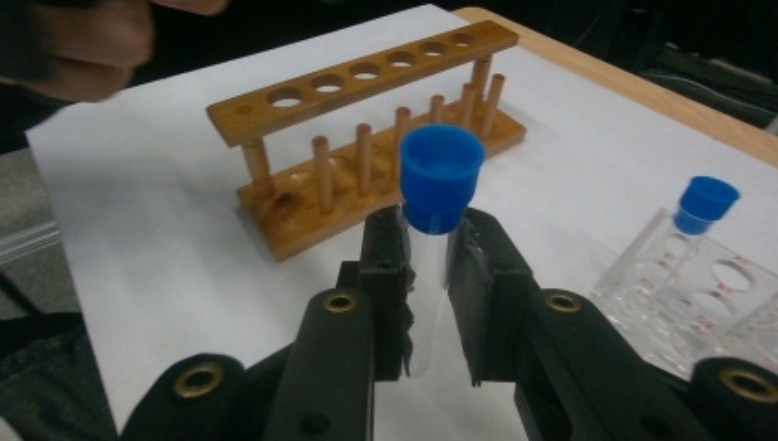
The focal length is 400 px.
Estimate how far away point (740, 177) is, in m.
0.335
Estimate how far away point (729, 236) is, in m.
0.291
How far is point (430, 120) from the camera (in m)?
0.282
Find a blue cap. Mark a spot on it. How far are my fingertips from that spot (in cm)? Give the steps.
Where the fingertips would meet: pixel (419, 243), depth: about 11.2 cm
Blue cap: pixel (441, 151), depth: about 6.5 cm
Forward = object depth - fingertip depth = 6.5 - 11.2 = -4.7 cm
Right of the fingertips: about 0.0 cm
Down from the fingertips: about -1.8 cm
Distance = sqrt(forward^2 + right^2 + down^2) = sqrt((-4.7)^2 + 0.0^2 + (-1.8)^2) = 5.0 cm
